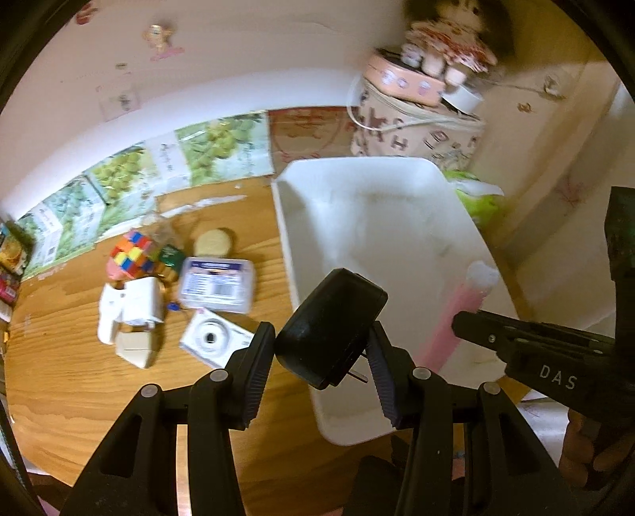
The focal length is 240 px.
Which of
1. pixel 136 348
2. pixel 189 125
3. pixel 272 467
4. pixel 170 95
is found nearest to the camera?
pixel 272 467

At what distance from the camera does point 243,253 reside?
1.061 ft

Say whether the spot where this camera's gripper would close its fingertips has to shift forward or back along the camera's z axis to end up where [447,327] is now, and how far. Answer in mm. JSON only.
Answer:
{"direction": "forward", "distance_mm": 27}

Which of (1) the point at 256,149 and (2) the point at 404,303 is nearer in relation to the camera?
(2) the point at 404,303

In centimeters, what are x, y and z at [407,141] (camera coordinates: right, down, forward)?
(12.8, -17.7, 29.8)

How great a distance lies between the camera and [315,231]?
0.35 m

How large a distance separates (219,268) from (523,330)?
0.30 metres

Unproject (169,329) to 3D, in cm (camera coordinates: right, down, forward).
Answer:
(-19.0, 8.2, 26.3)

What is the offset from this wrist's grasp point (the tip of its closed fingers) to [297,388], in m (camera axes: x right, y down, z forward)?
(-0.023, 0.103, 0.117)

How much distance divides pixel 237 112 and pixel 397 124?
0.25 metres

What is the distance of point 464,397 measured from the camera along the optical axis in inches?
2.53

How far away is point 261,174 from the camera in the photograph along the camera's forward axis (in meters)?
0.40

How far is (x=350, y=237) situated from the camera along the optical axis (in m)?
0.35

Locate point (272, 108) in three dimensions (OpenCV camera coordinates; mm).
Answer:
(-74, -258, 336)

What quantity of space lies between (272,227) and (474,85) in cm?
40.1

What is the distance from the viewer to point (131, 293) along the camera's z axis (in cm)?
25.0

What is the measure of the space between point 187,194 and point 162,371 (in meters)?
0.29

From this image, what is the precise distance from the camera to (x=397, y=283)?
31.7 centimetres

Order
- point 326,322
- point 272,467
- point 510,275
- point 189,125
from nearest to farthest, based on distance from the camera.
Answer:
point 326,322, point 272,467, point 189,125, point 510,275

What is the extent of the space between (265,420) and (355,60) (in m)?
0.52

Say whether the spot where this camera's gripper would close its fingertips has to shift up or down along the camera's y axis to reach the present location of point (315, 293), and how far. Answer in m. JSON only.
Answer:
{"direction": "up", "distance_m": 0.022}

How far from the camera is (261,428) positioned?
0.22 m

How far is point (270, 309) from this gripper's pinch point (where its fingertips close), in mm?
170

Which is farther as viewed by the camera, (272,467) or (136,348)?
(136,348)

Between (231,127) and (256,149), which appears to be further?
(256,149)

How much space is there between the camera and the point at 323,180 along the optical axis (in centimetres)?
32.6

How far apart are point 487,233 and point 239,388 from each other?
47.2 centimetres
